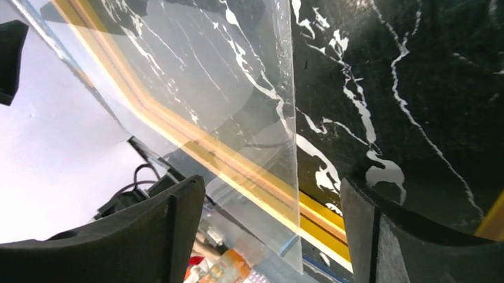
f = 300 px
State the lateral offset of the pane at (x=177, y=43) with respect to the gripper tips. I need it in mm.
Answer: Left 56 mm.
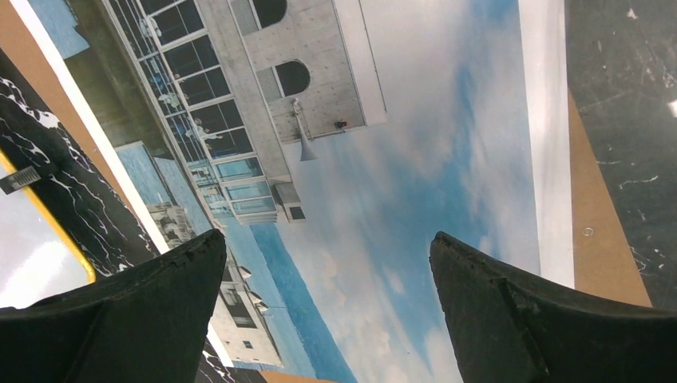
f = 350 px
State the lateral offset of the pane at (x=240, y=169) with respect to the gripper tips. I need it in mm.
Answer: Left 56 mm.
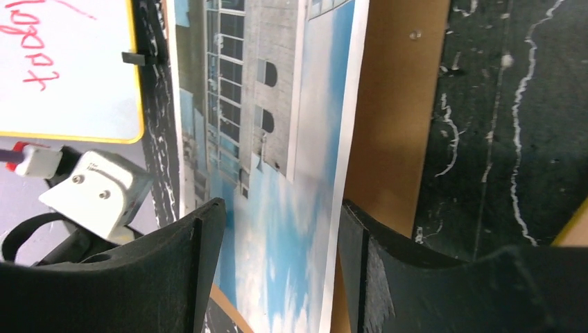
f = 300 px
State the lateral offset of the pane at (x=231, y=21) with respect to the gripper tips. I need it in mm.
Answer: Left 40 mm.
